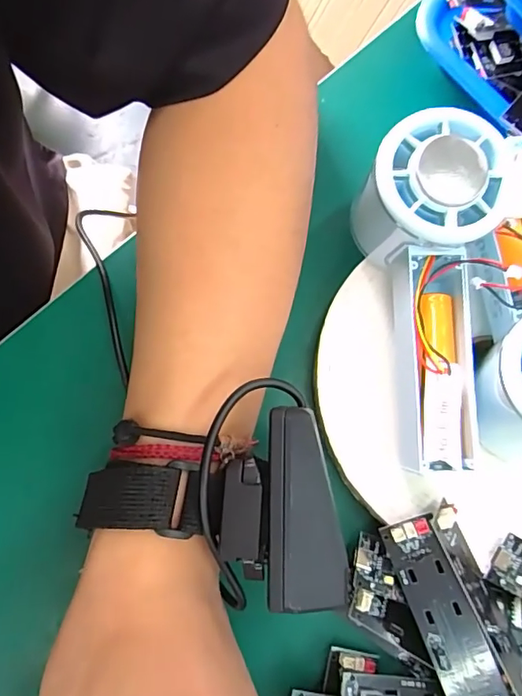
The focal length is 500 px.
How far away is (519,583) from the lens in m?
0.22

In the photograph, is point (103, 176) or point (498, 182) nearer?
point (498, 182)

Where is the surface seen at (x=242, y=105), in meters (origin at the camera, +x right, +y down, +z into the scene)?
(-0.007, -0.098, 0.202)

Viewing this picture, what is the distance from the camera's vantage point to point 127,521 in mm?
178

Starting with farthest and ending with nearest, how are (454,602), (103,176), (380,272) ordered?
(103,176)
(380,272)
(454,602)

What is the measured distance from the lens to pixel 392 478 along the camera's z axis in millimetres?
236

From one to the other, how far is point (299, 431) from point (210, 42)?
149 millimetres

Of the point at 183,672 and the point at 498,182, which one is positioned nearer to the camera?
the point at 183,672

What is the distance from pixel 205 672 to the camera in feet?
0.55

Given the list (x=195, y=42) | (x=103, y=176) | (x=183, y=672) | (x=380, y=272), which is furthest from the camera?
(x=103, y=176)

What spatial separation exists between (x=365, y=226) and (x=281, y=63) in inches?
3.13

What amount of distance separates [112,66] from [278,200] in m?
0.08

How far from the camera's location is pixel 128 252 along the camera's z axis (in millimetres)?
267

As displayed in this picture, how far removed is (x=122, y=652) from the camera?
0.16 m

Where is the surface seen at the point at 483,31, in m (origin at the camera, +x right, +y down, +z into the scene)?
(0.118, -0.169, 0.268)

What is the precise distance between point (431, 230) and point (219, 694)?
184mm

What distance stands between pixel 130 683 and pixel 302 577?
2.49 inches

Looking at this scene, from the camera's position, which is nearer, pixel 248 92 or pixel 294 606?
pixel 294 606

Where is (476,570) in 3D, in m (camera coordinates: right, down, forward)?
(0.097, 0.100, 0.226)

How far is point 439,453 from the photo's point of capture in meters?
0.21

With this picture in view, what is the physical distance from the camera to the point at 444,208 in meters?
0.20

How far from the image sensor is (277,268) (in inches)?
8.39

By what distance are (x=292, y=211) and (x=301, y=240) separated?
1.4 cm
